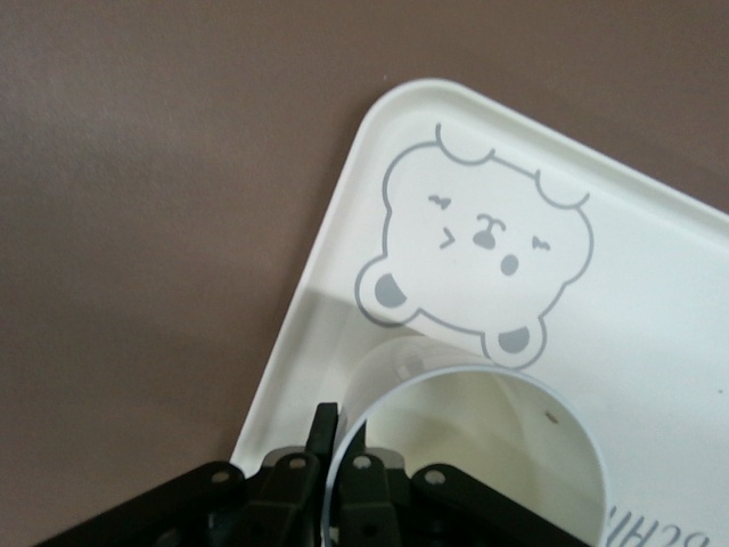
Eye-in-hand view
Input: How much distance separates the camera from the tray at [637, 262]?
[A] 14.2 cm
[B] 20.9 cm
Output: [B]
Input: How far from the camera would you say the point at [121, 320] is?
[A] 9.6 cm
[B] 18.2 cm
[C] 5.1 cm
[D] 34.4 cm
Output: [B]
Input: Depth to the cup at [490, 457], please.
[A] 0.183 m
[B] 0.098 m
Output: [A]
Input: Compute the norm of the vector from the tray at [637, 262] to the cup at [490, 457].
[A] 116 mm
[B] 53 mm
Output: [A]
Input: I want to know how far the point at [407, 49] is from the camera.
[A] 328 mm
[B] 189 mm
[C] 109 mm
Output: [B]
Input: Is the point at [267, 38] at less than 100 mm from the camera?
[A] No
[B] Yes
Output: [A]
